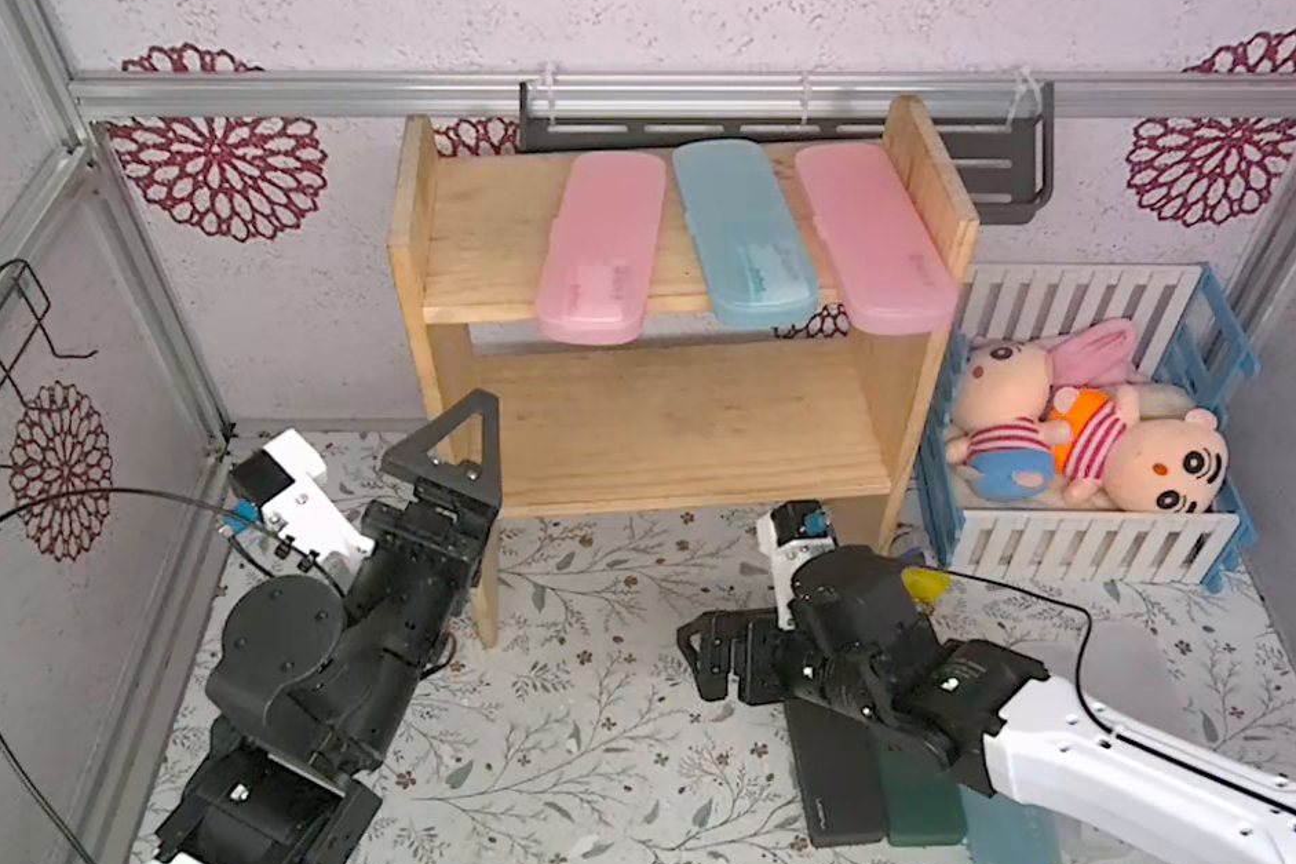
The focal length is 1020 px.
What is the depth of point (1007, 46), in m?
0.936
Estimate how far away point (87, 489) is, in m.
1.019
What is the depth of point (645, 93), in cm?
94.5
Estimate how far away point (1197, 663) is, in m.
1.034
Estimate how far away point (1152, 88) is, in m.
0.951
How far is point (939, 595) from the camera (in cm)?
105.9
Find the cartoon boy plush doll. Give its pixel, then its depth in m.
(1109, 456), 1.051 m
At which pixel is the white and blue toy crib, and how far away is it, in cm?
(1194, 354), 115.4 cm
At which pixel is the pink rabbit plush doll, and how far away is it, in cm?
(1004, 447), 107.0 cm
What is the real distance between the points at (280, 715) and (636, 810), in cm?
52.3
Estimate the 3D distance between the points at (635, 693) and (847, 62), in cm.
63.1
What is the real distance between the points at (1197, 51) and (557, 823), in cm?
92.3
